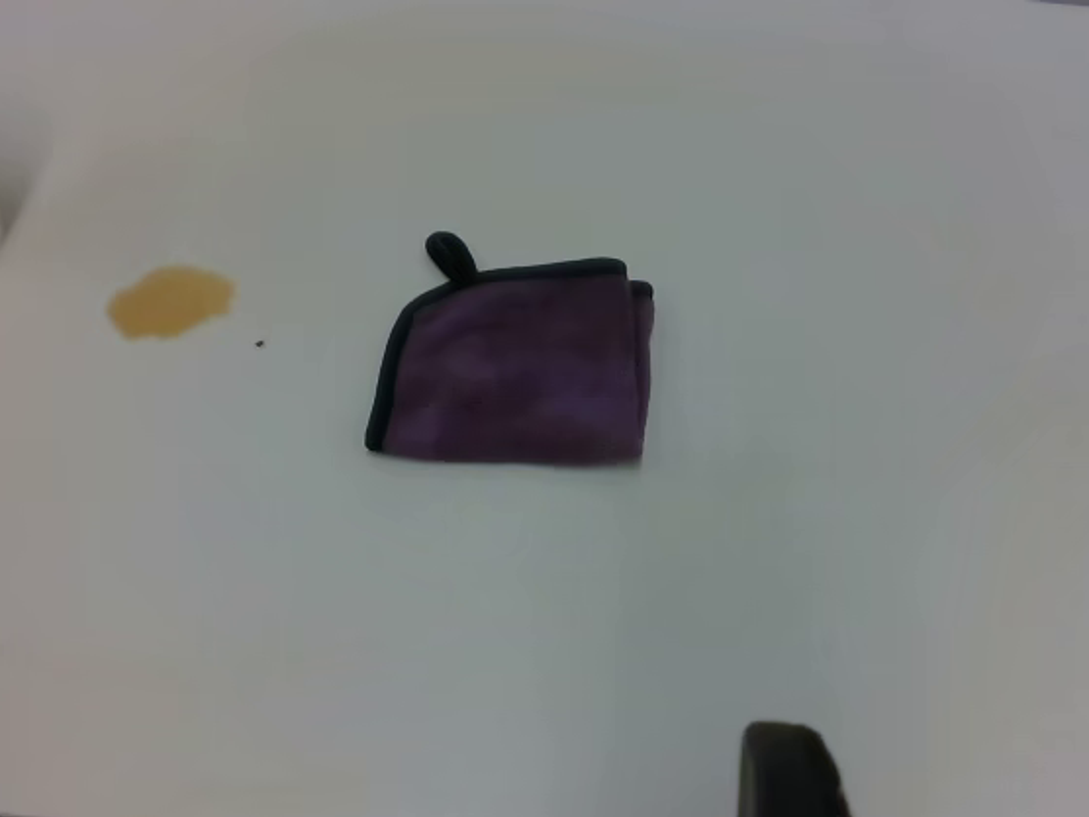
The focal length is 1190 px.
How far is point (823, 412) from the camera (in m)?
0.579
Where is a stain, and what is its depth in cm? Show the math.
Pixel: (173, 298)
Edge pixels: (116, 325), (222, 277)
Size in the image = sqrt((222 - 116)^2 + (325 - 277)^2) = 116 px
Actual size: about 5.7 cm
Distance = focal length * actual size / size in the image = 1190 * 5.7 / 116 = 58.5 cm
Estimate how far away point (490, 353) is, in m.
0.578
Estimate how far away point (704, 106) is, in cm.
69.5
